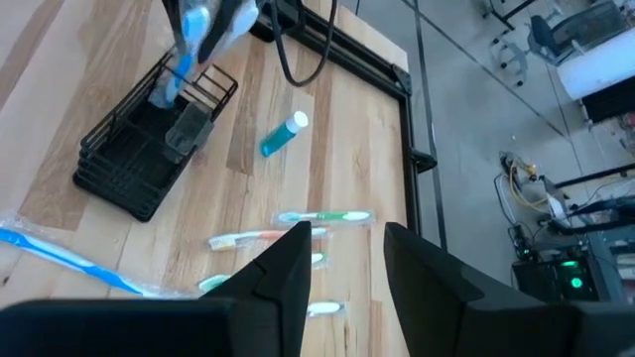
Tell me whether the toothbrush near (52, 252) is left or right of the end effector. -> Left.
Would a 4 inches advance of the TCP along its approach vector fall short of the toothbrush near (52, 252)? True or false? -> True.
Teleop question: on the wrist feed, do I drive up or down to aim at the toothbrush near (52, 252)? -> Down.
